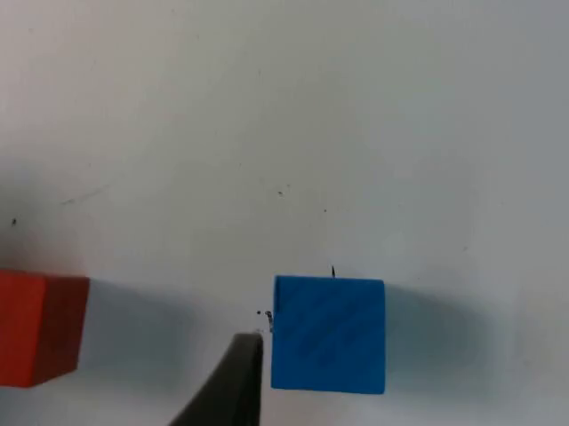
How far away from the viewer does point (x=523, y=327) sit, in inches? -> about 11.2 inches
how far away is point (x=191, y=70) from the camera in this shot
[inches] -> about 12.3 inches
What distance is point (x=314, y=97) from the camera at, in inches? -> about 12.1 inches
